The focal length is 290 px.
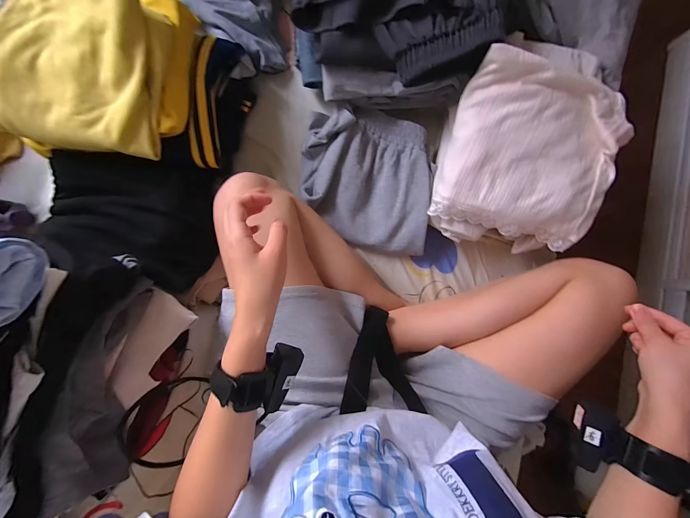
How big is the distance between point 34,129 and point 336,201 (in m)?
0.404

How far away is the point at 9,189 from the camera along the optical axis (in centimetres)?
45.2

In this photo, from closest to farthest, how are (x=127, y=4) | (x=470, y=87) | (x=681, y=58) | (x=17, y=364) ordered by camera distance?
(x=17, y=364) < (x=127, y=4) < (x=470, y=87) < (x=681, y=58)

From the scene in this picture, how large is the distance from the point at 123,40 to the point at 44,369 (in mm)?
374

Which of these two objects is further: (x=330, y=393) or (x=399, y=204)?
(x=399, y=204)

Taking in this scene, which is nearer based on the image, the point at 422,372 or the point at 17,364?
the point at 17,364

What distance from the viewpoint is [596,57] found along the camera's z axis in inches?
18.93

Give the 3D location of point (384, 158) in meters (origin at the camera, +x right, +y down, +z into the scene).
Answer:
(0.068, -0.173, 0.504)

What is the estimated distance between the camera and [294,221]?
0.425m

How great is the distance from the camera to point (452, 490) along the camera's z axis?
245mm

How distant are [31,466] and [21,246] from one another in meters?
0.197

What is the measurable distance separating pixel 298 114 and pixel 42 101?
33.8 cm

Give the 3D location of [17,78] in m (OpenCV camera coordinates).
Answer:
(-0.398, -0.220, 0.355)

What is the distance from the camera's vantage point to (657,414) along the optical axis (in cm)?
31.3

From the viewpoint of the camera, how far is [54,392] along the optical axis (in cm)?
27.3

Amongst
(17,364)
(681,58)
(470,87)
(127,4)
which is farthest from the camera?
(681,58)

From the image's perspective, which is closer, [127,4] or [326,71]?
[127,4]

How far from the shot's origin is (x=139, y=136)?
37.7 centimetres

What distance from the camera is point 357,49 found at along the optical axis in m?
0.432

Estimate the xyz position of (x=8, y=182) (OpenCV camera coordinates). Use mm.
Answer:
(-523, -118, 452)

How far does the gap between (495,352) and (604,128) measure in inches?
14.33

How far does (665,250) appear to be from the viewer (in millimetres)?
1079

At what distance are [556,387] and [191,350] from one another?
1.762ft
